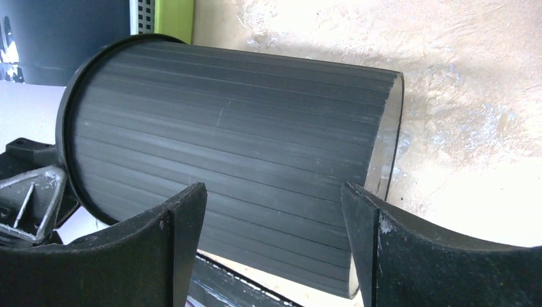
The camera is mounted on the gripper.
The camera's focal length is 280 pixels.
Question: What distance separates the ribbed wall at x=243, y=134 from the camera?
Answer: 186 mm

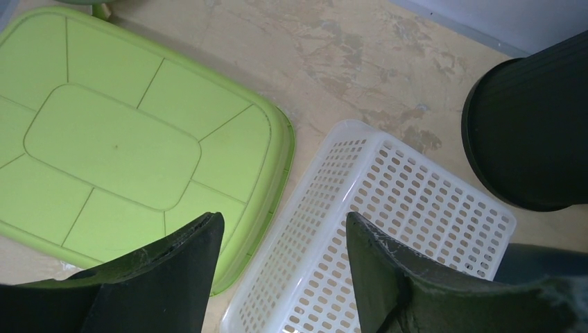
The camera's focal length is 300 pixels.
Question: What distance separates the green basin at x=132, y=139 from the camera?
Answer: 306 mm

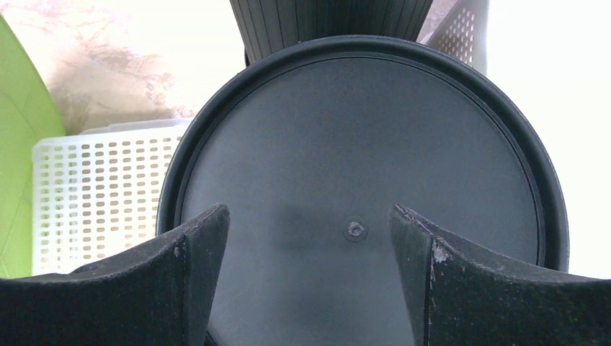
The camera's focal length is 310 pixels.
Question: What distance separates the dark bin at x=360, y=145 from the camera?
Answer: 194 mm

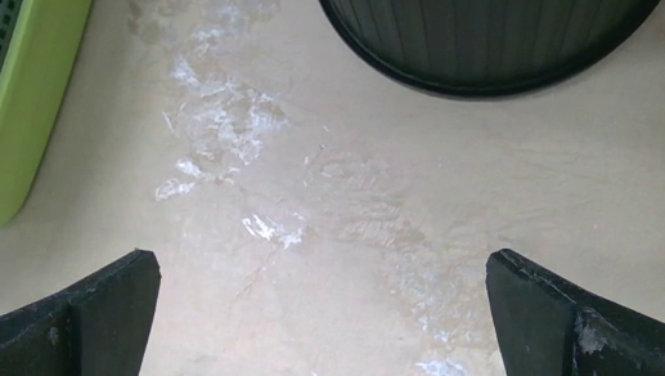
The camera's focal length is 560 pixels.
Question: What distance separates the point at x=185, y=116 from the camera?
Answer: 417 mm

